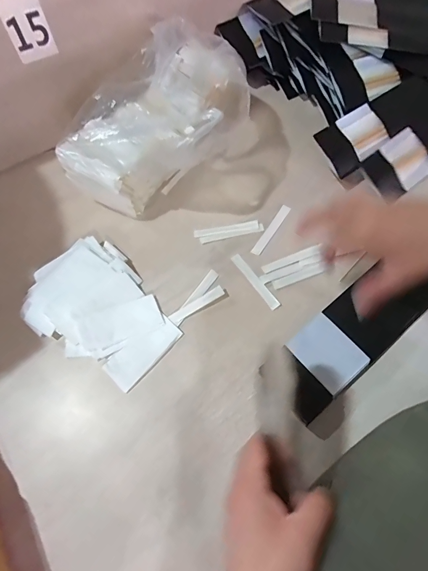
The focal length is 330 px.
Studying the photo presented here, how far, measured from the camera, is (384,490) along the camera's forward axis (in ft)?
0.855

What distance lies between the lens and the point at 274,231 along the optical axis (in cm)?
46.5

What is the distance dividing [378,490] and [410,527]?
0.048m

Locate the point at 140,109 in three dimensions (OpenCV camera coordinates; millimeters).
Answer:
(-97, -232, 440)

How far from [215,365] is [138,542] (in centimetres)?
19.1

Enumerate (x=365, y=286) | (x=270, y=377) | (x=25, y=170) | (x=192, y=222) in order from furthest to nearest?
(x=25, y=170)
(x=192, y=222)
(x=270, y=377)
(x=365, y=286)

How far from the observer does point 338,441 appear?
36.6cm

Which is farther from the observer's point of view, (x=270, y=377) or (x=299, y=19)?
(x=299, y=19)

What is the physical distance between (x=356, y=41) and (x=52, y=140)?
49.4 cm

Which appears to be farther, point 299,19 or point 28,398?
point 299,19

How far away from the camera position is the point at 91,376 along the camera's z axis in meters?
0.408

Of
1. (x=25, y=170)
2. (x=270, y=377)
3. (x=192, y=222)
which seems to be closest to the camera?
(x=270, y=377)

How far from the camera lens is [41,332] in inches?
16.60

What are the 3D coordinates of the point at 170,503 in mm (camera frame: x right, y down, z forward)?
(-46, 227, 348)

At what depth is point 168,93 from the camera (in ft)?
1.606

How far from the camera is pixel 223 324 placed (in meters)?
0.419

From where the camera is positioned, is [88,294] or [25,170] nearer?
[88,294]

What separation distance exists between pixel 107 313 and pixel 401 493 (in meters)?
0.344

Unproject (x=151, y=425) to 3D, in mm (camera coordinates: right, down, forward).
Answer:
(-72, 161, 384)

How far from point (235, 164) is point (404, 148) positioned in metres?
0.249

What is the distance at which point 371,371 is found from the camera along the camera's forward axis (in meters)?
0.383

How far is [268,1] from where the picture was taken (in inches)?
21.04

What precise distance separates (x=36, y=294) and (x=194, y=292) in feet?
0.654
